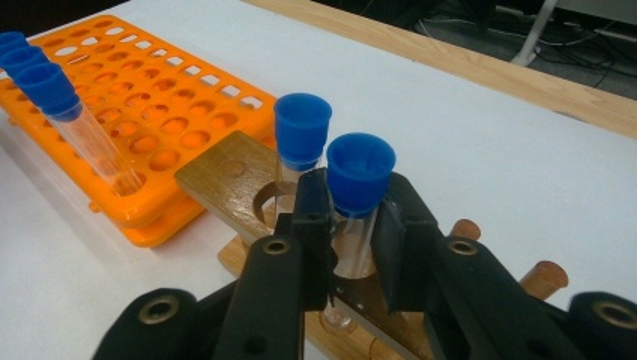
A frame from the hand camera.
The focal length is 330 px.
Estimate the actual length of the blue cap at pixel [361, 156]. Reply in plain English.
Lengthwise, the blue cap at pixel [361, 156] comes in at around 2.1 cm.
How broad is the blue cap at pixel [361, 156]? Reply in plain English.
Side to side, the width of the blue cap at pixel [361, 156] is about 1.5 cm.
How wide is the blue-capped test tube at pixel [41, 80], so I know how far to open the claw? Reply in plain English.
The blue-capped test tube at pixel [41, 80] has a width of 1.6 cm.
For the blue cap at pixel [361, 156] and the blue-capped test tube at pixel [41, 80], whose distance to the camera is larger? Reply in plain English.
Between the blue cap at pixel [361, 156] and the blue-capped test tube at pixel [41, 80], the greater distance from the camera belongs to the blue-capped test tube.
